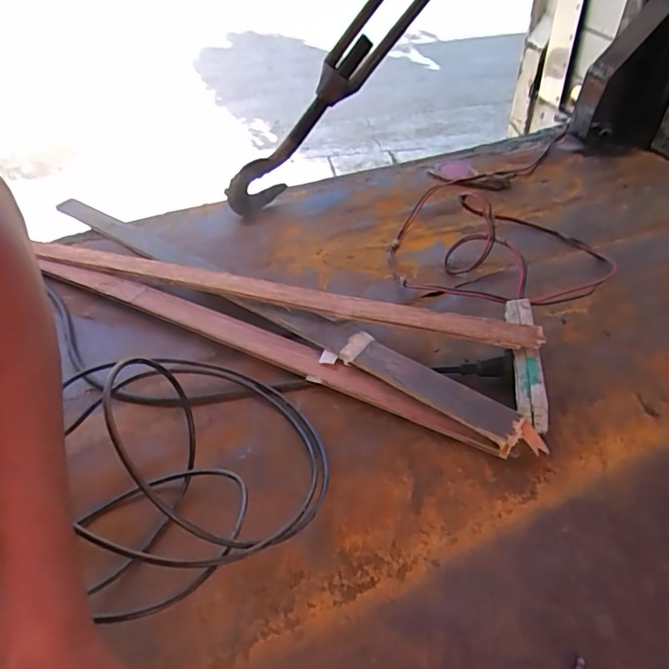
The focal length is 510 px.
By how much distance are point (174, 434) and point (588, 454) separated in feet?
1.267

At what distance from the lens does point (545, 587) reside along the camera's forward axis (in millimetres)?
388

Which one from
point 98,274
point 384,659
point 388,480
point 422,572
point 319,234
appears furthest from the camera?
point 319,234

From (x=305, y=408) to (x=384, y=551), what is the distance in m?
0.157

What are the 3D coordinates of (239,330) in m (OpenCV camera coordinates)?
(-0.106, -0.005, 0.567)

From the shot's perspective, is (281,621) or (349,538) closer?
(281,621)

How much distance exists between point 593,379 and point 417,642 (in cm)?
30.5

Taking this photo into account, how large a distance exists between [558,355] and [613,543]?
19.4 centimetres

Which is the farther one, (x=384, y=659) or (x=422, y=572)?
(x=422, y=572)

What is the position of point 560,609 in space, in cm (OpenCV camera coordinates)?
(16.7, 20.3, 37.7)

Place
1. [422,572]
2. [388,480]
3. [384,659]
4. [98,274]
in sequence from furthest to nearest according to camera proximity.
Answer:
[98,274] → [388,480] → [422,572] → [384,659]

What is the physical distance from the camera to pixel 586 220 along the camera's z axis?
70.8 cm

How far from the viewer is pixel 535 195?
76.6cm

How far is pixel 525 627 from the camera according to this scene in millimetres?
370

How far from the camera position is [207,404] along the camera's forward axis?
1.697ft

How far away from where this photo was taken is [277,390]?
521 millimetres

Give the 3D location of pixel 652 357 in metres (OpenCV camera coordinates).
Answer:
(0.329, 0.024, 0.529)

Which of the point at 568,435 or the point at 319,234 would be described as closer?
the point at 568,435

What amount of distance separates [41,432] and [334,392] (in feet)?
0.940

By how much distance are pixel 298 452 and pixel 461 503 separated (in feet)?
0.498

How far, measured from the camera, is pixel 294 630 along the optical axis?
0.376 meters

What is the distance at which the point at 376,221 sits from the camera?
2.426ft

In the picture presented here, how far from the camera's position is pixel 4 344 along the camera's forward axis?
0.898 ft
